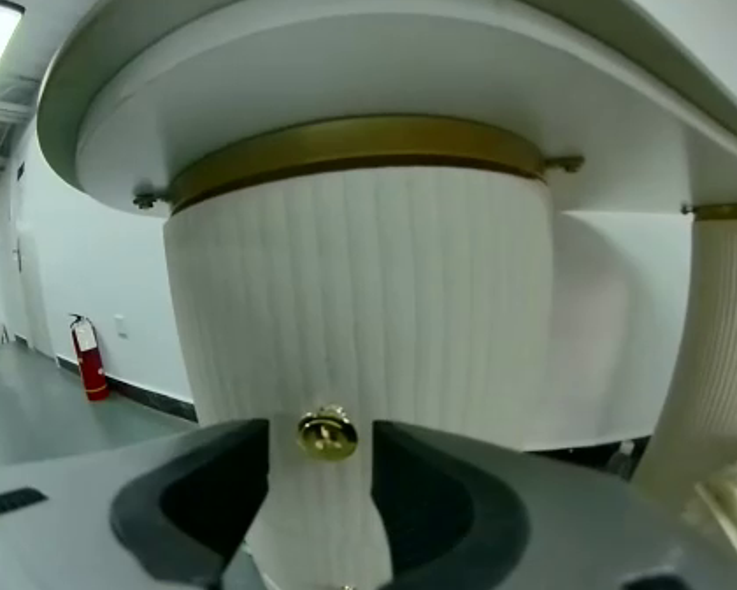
Which is further off, pixel column 167, row 381 or pixel column 144, row 239? Pixel column 167, row 381.
Find the depth of pixel column 111, row 209. (in cm) 76.9 cm.
Is it pixel column 560, row 339 or pixel column 97, row 295 that's farther from the camera? Pixel column 97, row 295.
what depth is pixel column 143, row 404 at
(in cm) 94.6 cm.
How far off is pixel column 113, row 271 from whoever took this picture? (in cm) 83.0 cm.
How far off is pixel column 167, row 381 from pixel column 97, row 295? (in cm) 60.1 cm.
